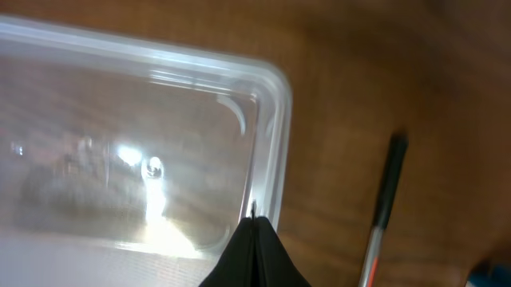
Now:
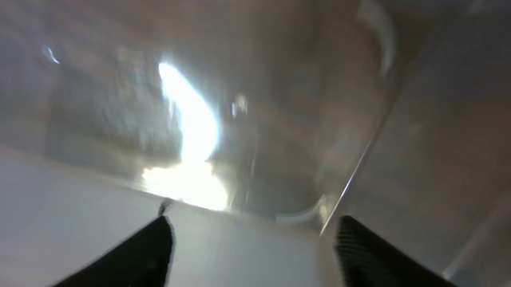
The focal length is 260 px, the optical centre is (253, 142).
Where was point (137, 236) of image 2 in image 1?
on the gripper
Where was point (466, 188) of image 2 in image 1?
[323, 228]
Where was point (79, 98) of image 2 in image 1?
[39, 181]
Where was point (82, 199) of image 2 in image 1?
[33, 264]
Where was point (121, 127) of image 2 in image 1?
[71, 201]
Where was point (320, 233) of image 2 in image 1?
hidden
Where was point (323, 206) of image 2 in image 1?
hidden
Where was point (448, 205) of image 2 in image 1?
[315, 242]
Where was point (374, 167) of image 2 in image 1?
hidden
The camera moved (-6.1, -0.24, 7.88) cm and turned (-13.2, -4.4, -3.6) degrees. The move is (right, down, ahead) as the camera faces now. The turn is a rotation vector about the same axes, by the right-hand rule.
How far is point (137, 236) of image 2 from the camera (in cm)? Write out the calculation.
Same point in image 1: it moves with the camera, so can't triangulate
Depth ≈ 7.5 cm
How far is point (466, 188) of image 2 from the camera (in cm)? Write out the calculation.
Same point in image 1: (323, 228)
Lens distortion: small
With the camera's turn undone = (323, 228) rotated by (13.2, 4.4, 3.6) degrees = (337, 171)
Disparity in x = 337 - 466 = -129 px
Pixels from centre = 337 - 253 = 84 px
Depth = (focal length × move right - pixels from centre × move ahead) / disparity = (260 × (-6.1) - 84 × 7.88) / (-129) = (-1586 - 661.92) / (-129) = -2247.92 / (-129) = 17.4 cm
